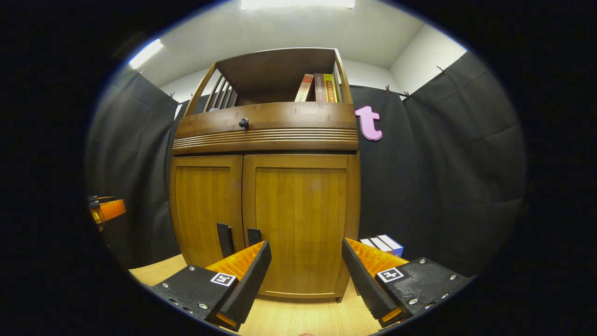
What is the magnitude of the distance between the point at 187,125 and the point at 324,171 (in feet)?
1.559

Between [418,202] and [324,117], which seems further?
[418,202]

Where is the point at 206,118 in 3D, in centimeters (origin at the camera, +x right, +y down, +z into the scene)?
(-30.2, -19.2, 38.1)

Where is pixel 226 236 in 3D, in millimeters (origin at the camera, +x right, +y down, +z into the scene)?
(-190, 190, 316)

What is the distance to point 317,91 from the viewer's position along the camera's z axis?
543 millimetres

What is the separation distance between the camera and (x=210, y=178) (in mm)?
360

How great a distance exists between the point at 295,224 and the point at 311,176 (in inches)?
5.31

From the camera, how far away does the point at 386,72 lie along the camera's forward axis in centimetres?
154.2

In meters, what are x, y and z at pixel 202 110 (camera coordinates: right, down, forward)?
(-0.804, -0.568, 0.929)

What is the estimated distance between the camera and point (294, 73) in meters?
0.648

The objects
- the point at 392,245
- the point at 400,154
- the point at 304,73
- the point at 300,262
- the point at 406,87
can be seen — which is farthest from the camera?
the point at 406,87

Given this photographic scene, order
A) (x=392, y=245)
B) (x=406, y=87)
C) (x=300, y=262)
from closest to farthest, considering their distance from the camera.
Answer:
(x=300, y=262) → (x=392, y=245) → (x=406, y=87)

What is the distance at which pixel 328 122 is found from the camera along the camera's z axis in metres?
0.364

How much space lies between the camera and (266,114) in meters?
0.378

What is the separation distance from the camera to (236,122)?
1.234 feet

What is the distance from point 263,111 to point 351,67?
2130 mm

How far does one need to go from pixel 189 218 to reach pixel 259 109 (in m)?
0.430

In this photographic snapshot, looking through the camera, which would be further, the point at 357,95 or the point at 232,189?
the point at 357,95

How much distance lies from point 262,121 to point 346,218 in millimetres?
354

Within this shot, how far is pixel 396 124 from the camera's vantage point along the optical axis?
2.923ft

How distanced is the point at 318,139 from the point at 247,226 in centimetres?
30.9

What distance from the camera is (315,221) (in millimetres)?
334

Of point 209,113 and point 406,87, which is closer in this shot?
point 209,113
